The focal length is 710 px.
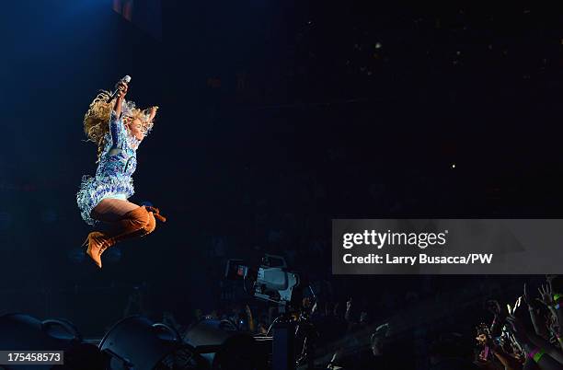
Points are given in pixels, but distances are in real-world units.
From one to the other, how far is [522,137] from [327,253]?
4.04 meters

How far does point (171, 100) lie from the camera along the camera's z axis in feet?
39.4

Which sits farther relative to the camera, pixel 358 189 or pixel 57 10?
pixel 358 189

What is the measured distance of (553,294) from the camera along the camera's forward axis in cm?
330

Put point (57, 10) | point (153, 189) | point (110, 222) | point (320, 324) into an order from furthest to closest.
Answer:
1. point (153, 189)
2. point (57, 10)
3. point (320, 324)
4. point (110, 222)

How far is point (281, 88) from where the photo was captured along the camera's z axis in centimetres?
1278

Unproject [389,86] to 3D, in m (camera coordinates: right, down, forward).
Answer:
(1.92, -1.75, 12.62)

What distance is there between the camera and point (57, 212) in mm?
11555

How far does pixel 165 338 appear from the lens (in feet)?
16.3

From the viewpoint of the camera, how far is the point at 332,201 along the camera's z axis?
40.8 ft

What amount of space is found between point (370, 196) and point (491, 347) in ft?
28.9

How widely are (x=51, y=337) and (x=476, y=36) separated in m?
9.66

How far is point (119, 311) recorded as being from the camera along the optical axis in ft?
36.7

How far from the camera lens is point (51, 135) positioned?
11.4 meters

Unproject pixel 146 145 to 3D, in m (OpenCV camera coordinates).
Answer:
(-2.27, -0.66, 11.95)

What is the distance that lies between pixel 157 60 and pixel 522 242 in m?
6.54

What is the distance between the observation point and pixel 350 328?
808 cm

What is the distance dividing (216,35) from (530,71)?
5.46m

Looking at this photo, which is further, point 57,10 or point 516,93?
point 516,93

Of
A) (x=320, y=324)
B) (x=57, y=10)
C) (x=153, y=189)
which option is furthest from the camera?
(x=153, y=189)

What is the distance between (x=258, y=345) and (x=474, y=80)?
27.9 feet

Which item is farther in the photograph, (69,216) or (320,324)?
(69,216)

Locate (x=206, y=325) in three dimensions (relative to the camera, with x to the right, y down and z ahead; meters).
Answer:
(-0.60, 1.12, 5.66)
